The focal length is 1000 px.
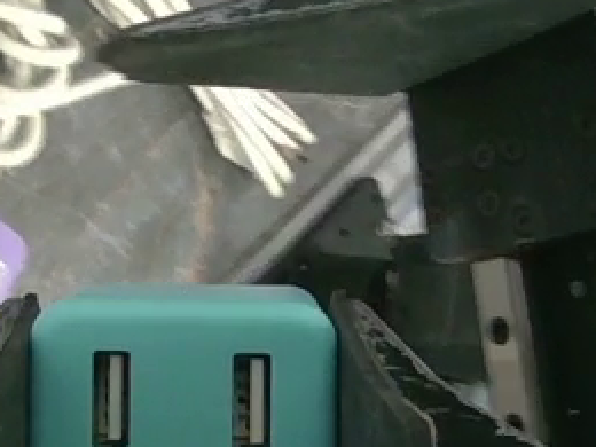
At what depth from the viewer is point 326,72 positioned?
190 mm

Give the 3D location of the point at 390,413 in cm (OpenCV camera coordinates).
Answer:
(0.9, 1.9, 10.0)

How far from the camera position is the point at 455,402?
0.103 m

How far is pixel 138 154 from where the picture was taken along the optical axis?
500 millimetres

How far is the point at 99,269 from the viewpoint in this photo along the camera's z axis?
0.481 metres

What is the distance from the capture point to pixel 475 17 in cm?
17.0

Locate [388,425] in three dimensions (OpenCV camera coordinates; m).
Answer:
(0.009, 0.020, 0.102)

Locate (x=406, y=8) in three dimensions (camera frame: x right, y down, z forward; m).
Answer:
(0.017, -0.035, 0.164)

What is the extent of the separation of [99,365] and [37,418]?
1.0 centimetres

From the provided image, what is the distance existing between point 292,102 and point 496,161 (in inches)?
15.77

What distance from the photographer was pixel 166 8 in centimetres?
46.1

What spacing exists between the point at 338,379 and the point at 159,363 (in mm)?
23

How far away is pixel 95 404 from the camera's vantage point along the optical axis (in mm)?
128

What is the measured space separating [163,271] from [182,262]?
14 millimetres

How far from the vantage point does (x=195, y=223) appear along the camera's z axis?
0.534 m

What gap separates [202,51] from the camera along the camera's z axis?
167mm

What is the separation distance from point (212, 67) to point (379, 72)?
0.117 feet
